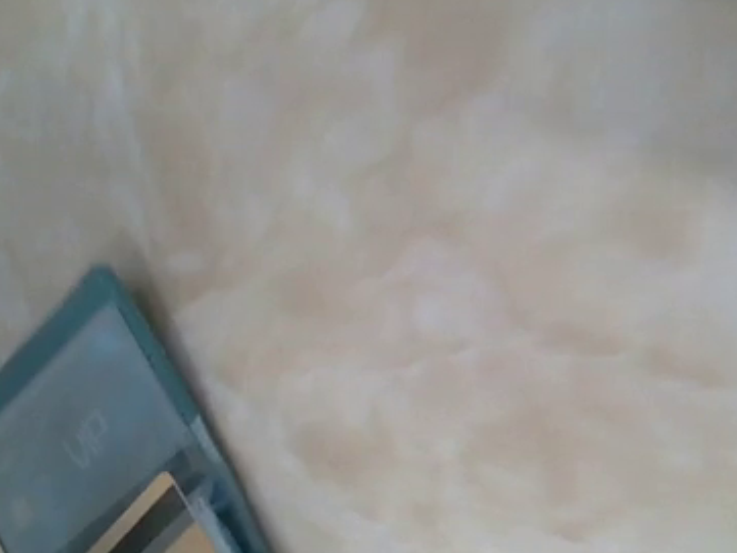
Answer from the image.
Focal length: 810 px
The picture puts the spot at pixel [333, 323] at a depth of 22.0 cm.
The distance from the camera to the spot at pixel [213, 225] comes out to 24.7 cm.
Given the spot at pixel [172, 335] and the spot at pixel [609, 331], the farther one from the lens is the spot at pixel [172, 335].
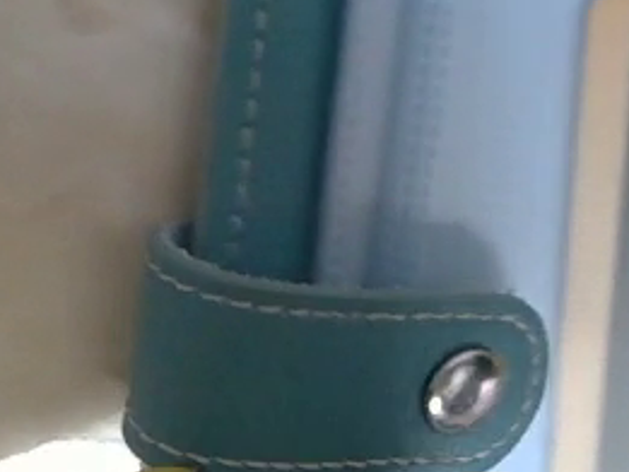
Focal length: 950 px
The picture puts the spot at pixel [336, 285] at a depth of 9.8 cm.
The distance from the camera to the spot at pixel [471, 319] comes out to 9.8 cm.
